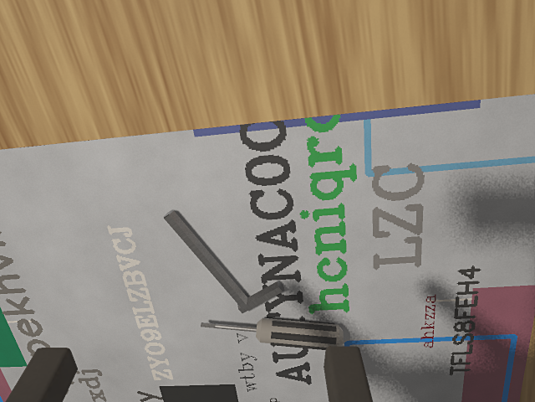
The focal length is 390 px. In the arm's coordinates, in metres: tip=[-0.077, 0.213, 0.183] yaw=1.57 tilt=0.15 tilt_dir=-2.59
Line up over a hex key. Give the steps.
Hex key: pixel (218, 270)
Where the gripper would land: (250, 191)
Error right in the picture ≈ -0.021 m
Error up in the picture ≈ -0.052 m
Picture right, in the arm's axes = (cos(yaw), sin(yaw)) = (cos(1.57), sin(1.57)) = (0.001, 1.000)
Picture up, in the arm's axes = (-sin(yaw), cos(yaw)) = (-1.000, 0.001)
Move = error right · picture right + error up · picture up = -0.021 · (0.001, 1.000) + (-0.052) · (-1.000, 0.001) = (0.052, -0.021) m
Target = tip + move = (-0.077, 0.213) + (0.052, -0.021) = (-0.025, 0.192) m
Distance to move = √(0.052² + (-0.021)²) = 0.056 m
Lined up already (within 0.02 m)? 0.056 ≥ 0.02, so no
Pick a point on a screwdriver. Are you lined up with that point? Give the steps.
Screwdriver: pixel (292, 332)
Where the gripper would land: (250, 191)
Error right in the picture ≈ 0.027 m
Error up in the picture ≈ -0.093 m
Picture right, in the arm's axes = (cos(yaw), sin(yaw)) = (cos(1.57), sin(1.57)) = (0.001, 1.000)
Picture up, in the arm's axes = (-sin(yaw), cos(yaw)) = (-1.000, 0.001)
Move = error right · picture right + error up · picture up = 0.027 · (0.001, 1.000) + (-0.093) · (-1.000, 0.001) = (0.093, 0.027) m
Target = tip + move = (-0.077, 0.213) + (0.093, 0.027) = (0.016, 0.240) m
Distance to move = √(0.093² + 0.027²) = 0.097 m
Lined up (within 0.02 m)? 0.097 ≥ 0.02, so no
